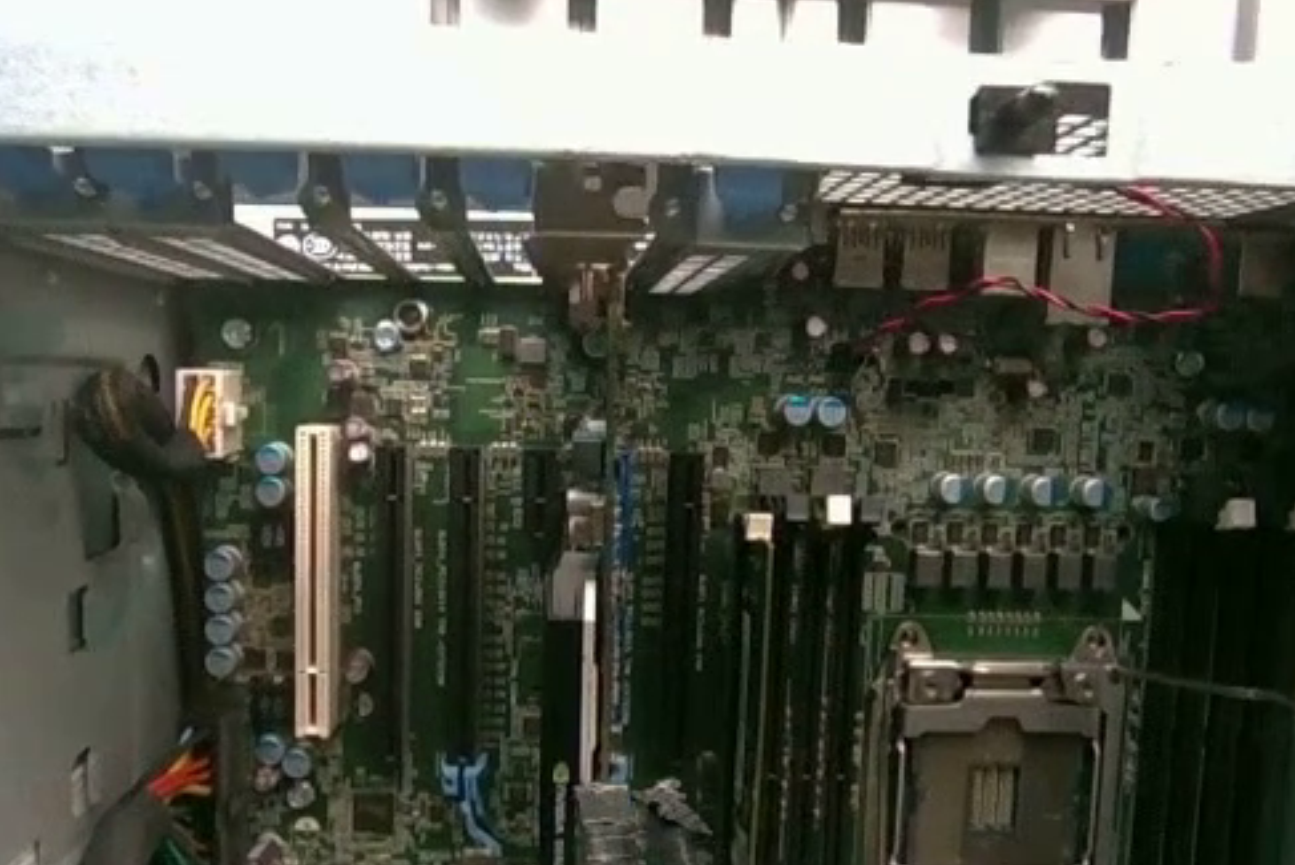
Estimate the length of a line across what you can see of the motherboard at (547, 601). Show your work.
Real span ≈ 27.2 cm
Endpoints: (207, 590), (1151, 621)
Span in pixels = √((1151 − 207)² + (621 − 590)²) = 945 px
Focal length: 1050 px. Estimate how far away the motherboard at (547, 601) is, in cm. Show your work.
Depth = focal length × real span / span in pixels = 1050 × 27.2 / 945 = 30.2 cm
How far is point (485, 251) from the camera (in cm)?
23.4
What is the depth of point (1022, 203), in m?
0.25
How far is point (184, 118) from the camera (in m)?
0.14
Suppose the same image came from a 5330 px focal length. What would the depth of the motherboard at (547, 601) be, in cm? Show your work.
Depth = focal length × real span / span in pixels = 5330 × 27.2 / 945 = 153.4 cm
